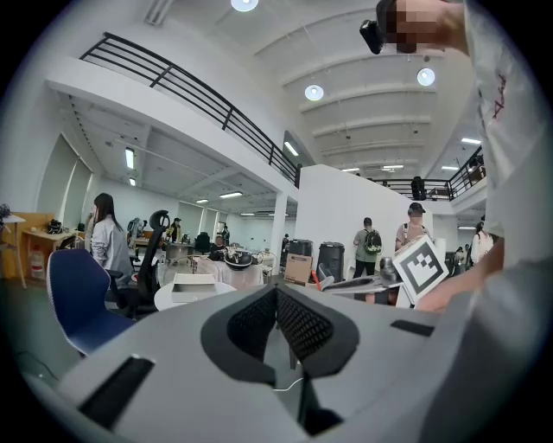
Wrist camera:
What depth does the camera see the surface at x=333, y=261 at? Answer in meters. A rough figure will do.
About 2.71 m.
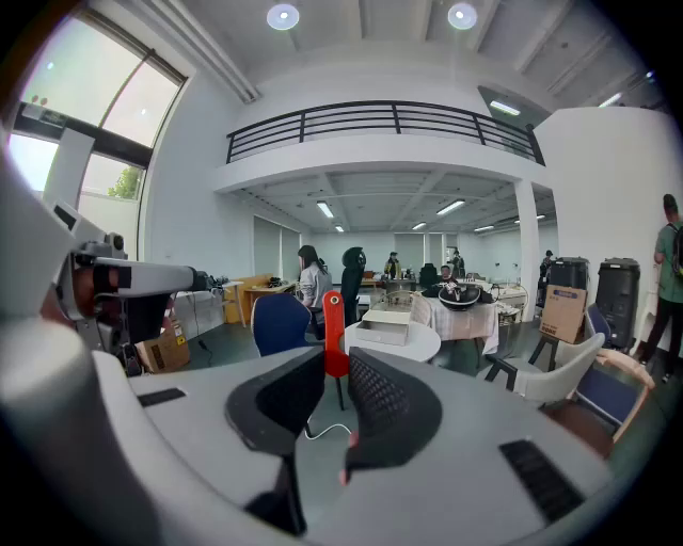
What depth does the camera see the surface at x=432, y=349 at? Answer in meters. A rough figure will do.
About 0.58 m.
